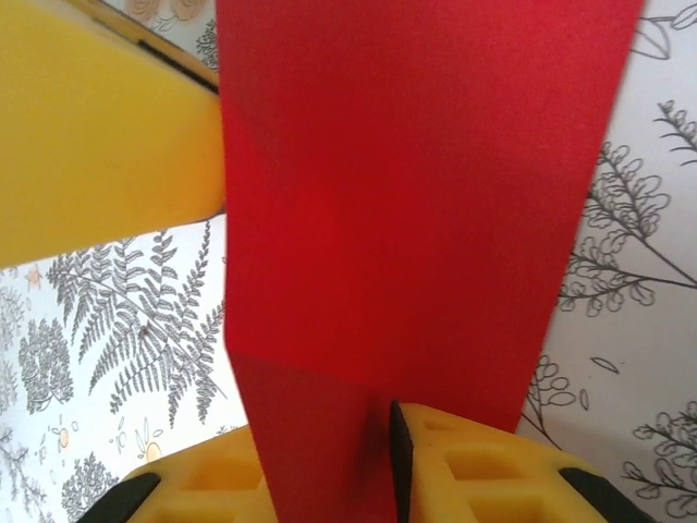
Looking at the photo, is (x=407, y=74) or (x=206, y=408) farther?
(x=206, y=408)

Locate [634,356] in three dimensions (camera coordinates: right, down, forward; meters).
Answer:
(0.053, 0.018, 0.079)

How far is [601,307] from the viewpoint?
3.24 inches

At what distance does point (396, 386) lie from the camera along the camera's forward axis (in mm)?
93

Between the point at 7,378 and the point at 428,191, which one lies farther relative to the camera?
the point at 7,378

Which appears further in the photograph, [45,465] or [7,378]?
[7,378]

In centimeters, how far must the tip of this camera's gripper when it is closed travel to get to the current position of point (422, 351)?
2.1

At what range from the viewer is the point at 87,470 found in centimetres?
19.4

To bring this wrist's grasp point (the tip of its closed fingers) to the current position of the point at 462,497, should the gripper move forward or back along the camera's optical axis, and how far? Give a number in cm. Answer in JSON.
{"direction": "back", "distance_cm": 3.6}

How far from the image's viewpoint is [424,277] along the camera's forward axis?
0.092 m

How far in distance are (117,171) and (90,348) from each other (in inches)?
7.49

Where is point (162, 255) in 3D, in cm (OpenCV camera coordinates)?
(-7.6, -0.2, 17.1)

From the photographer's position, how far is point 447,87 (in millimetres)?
89

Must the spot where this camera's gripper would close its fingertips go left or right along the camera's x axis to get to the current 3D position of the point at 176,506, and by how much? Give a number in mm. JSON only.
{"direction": "left", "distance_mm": 24}

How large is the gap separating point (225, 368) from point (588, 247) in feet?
0.377

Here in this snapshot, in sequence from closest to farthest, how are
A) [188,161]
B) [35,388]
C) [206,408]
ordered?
[188,161] → [206,408] → [35,388]

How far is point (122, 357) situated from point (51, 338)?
7.6 cm

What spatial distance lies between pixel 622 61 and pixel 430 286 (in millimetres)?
58

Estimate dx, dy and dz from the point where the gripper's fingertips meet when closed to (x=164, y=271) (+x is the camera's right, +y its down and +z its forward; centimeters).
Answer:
(-7.6, -3.1, 7.6)

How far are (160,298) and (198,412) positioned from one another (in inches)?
1.93

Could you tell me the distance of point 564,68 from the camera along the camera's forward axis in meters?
0.085

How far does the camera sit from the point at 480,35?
0.289 feet

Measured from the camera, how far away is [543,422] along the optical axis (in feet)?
0.284

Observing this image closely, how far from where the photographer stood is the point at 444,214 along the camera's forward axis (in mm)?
91

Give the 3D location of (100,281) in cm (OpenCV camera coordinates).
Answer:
(-11.9, 1.0, 20.0)

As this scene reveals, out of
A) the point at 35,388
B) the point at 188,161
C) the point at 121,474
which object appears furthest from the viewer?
the point at 35,388
